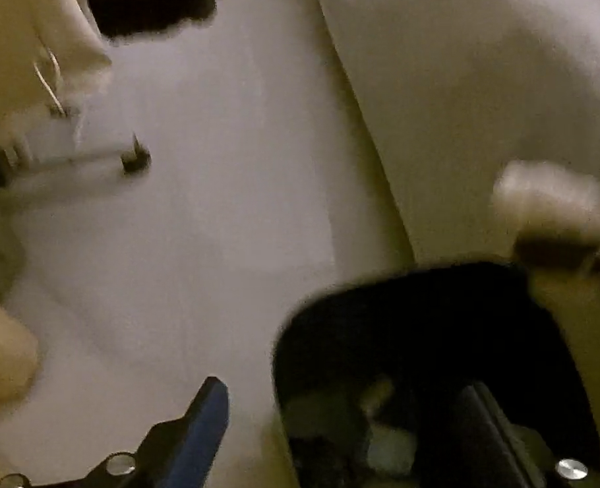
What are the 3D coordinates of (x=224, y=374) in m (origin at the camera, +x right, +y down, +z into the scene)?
(-0.098, 0.162, 0.486)

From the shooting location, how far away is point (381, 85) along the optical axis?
56.9 centimetres

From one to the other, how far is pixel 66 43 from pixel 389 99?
430 mm

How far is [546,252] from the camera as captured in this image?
0.445 feet

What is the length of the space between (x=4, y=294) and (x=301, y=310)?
0.512m

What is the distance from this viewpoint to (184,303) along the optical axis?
529mm

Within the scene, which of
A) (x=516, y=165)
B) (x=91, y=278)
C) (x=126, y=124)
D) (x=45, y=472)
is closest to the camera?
(x=516, y=165)

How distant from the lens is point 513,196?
149 mm

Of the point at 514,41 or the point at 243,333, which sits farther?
the point at 243,333

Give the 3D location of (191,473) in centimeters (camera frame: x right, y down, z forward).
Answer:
(-2.7, 5.2, 8.1)

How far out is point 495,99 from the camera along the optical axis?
0.339 metres

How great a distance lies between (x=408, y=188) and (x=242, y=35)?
0.641 meters

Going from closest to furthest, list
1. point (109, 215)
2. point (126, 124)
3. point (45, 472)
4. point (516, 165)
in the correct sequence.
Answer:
point (516, 165)
point (45, 472)
point (109, 215)
point (126, 124)

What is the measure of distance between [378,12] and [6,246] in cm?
66.4

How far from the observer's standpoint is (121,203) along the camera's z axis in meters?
0.600

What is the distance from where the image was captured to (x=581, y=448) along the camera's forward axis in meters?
0.221

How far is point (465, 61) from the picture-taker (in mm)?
380

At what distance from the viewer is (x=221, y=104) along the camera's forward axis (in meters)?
0.741

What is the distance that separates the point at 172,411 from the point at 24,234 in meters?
0.379

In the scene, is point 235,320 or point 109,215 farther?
point 109,215

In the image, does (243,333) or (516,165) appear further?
(243,333)

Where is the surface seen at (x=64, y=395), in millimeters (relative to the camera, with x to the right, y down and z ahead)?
(-315, 188, 440)

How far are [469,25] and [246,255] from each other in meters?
0.420
